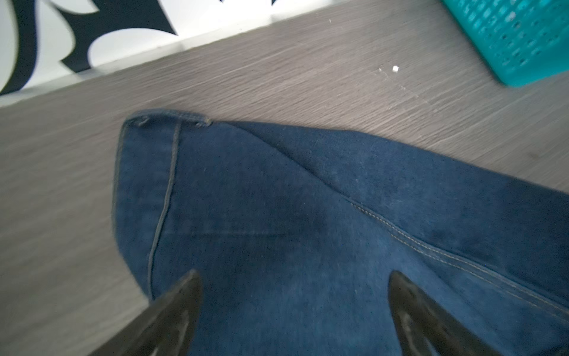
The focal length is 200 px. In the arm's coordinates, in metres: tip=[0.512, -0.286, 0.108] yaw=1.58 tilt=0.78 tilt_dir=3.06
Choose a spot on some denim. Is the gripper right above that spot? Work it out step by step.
Denim: pixel (293, 211)
Going straight down, the gripper lands at: (281, 263)
Gap right in the picture ~ 0.010 m
Gap up in the picture ~ 0.041 m
Picture right, in the arm's axes = (cos(yaw), sin(yaw)) = (cos(1.58), sin(1.58)) = (-0.009, 1.000)
Picture up, in the arm's axes = (-sin(yaw), cos(yaw)) = (-1.000, -0.009)
Move = gap right * picture right + gap up * picture up = 0.010 * (-0.009, 1.000) + 0.041 * (-1.000, -0.009) = (-0.041, 0.010) m
New position = tip + move = (0.512, -0.286) + (-0.041, 0.010) = (0.471, -0.276) m
Distance to move = sqrt((-0.041)**2 + 0.010**2) = 0.042 m
Lined up (within 0.02 m)? 0.042 >= 0.02, so no
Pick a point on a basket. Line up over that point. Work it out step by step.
Basket: pixel (518, 31)
Going straight down, the gripper lands at: (281, 263)
Gap right in the picture ~ 0.248 m
Gap up in the picture ~ 0.214 m
Picture right, in the arm's axes = (cos(yaw), sin(yaw)) = (cos(1.58), sin(1.58)) = (-0.009, 1.000)
Picture up, in the arm's axes = (-sin(yaw), cos(yaw)) = (-1.000, -0.009)
Move = gap right * picture right + gap up * picture up = 0.248 * (-0.009, 1.000) + 0.214 * (-1.000, -0.009) = (-0.216, 0.246) m
New position = tip + move = (0.512, -0.286) + (-0.216, 0.246) = (0.296, -0.040) m
Distance to move = sqrt((-0.216)**2 + 0.246**2) = 0.327 m
Lined up before moving (within 0.02 m)? 0.327 >= 0.02, so no
